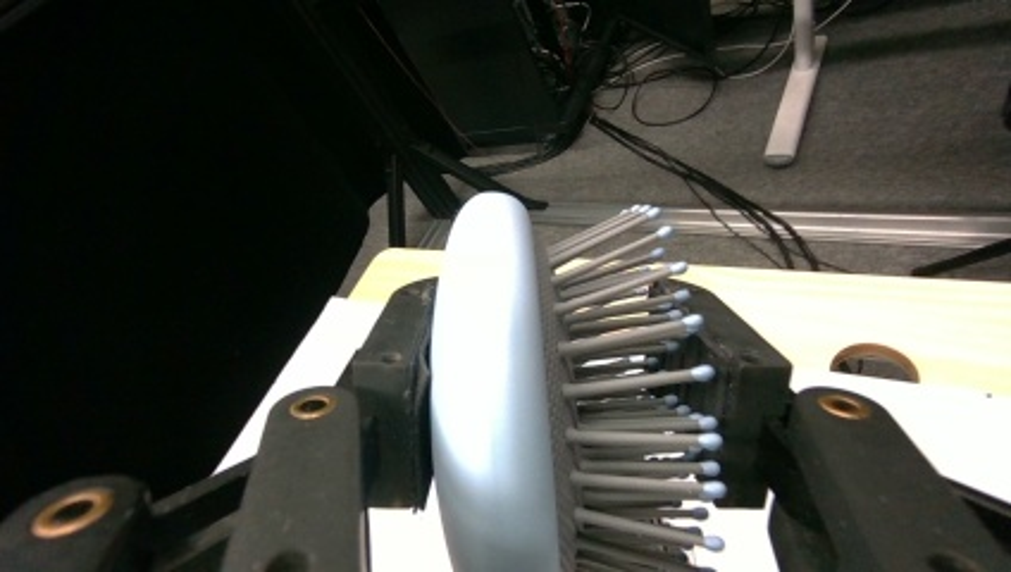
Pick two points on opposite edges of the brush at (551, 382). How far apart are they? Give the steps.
True size ≈ 4.2 cm
Edges: (432, 382), (706, 382)
Size in the image = 706 - 432 = 274 px
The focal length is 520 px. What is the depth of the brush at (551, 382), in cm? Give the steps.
Depth = focal length × true size / size in the image = 520 × 4.2 / 274 = 8.0 cm
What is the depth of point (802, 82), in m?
1.386
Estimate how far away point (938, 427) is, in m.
0.298
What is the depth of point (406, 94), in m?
1.489
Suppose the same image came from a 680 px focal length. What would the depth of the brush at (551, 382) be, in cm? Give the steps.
Depth = focal length × true size / size in the image = 680 × 4.2 / 274 = 10.4 cm
